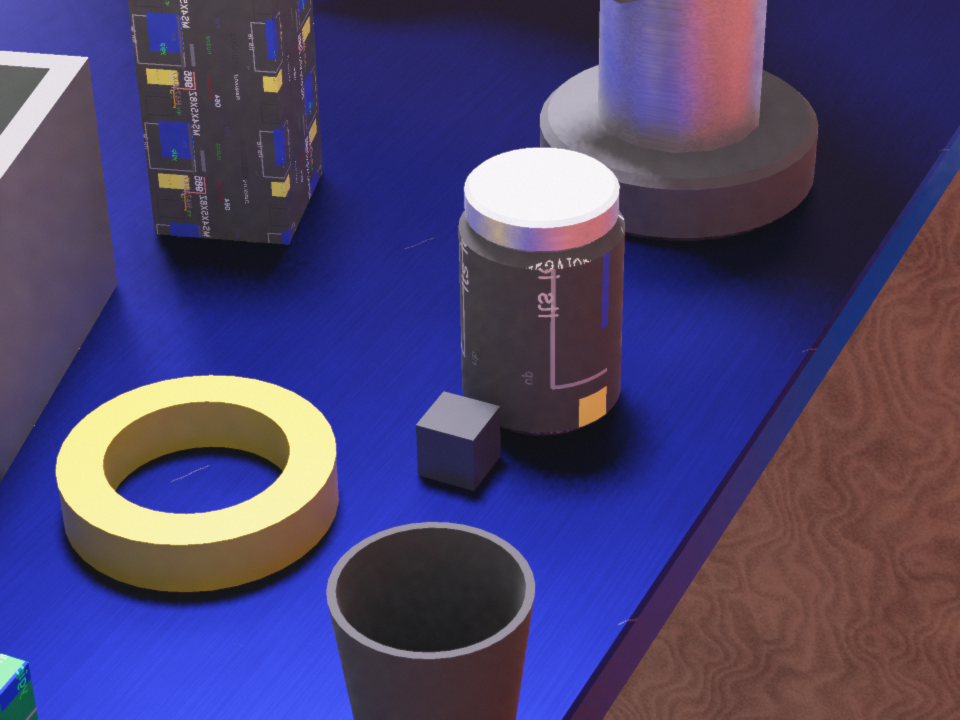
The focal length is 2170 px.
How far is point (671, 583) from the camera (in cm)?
86.9
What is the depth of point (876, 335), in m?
1.494
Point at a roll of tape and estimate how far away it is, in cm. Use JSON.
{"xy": [201, 537], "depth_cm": 84.1}
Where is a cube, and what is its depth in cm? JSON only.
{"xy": [458, 440], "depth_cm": 89.0}
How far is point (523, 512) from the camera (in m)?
0.890
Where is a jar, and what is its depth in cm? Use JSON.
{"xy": [542, 289], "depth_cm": 88.3}
